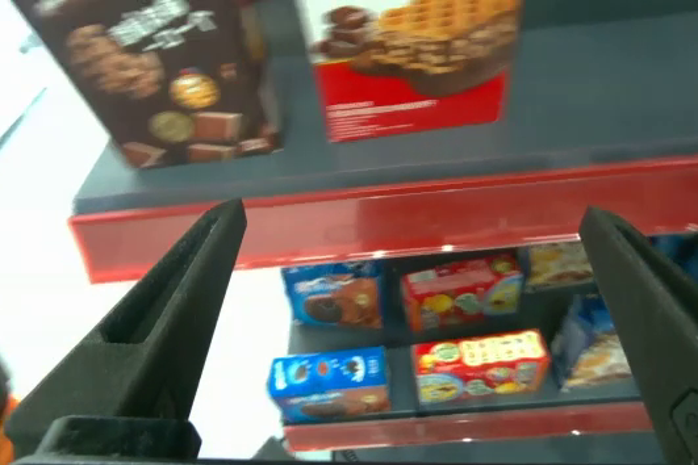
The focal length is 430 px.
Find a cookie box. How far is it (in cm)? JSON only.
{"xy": [471, 368], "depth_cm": 47.4}
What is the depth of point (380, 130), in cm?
24.5
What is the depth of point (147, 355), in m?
0.077
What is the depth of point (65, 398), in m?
0.069
